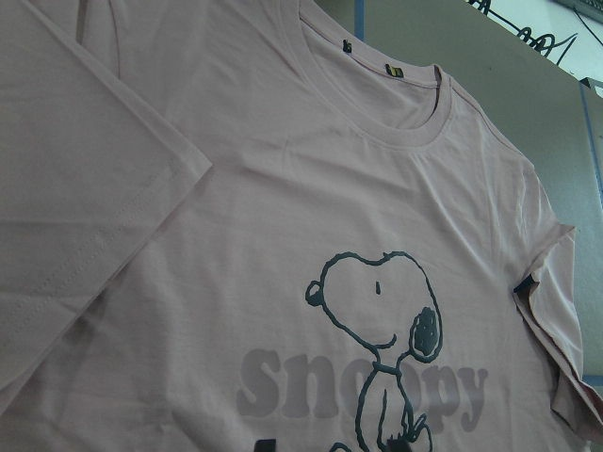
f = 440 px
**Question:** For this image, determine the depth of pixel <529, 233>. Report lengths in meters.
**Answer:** 0.431

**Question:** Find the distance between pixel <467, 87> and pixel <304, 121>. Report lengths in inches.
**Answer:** 9.0

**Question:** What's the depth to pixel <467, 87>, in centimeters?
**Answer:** 44.8

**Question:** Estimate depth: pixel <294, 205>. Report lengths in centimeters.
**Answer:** 28.6

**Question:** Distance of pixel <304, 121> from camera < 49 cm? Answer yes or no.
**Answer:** Yes.

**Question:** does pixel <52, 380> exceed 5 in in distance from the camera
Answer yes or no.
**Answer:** Yes.

